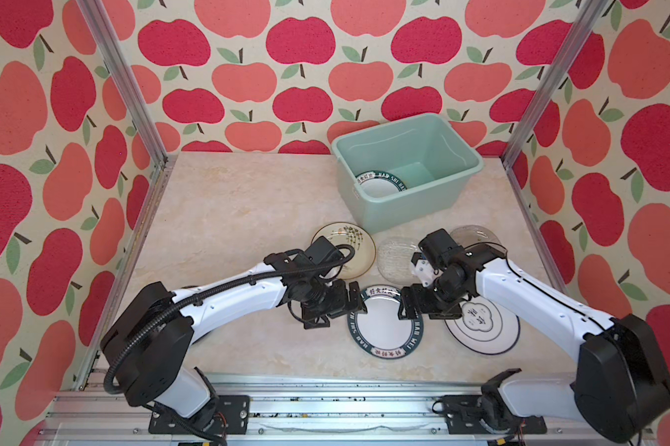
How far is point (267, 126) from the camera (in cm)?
117.9
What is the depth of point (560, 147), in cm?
100.8
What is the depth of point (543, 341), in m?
0.866
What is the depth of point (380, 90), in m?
1.090
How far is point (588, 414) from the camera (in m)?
0.455
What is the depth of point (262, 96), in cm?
110.3
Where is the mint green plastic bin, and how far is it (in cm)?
(406, 172), 115.4 cm
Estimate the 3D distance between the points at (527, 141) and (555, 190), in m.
0.225
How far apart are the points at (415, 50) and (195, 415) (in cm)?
98.6
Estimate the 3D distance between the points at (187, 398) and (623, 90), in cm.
108.5
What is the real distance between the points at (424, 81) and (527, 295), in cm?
71.7
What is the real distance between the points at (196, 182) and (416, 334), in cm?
79.0
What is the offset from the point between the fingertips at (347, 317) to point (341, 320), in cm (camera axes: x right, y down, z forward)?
-0.8, 3.3, 7.7
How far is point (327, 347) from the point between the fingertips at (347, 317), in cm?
9.9
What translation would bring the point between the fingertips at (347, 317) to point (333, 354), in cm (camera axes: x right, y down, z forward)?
-3.0, 9.2, 2.4
